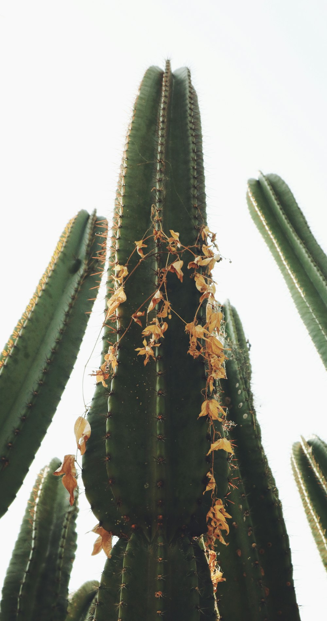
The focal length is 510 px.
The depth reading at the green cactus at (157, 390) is 65.6 centimeters.
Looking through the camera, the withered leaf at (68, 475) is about 62.7 centimeters away.
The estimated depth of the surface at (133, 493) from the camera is 61.4 centimeters.
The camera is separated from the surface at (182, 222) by 75.5 centimeters.
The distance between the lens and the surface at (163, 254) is 72.6 centimeters.
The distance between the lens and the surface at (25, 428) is 96.4 centimeters.
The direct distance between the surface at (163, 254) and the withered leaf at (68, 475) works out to 32.1 centimeters.
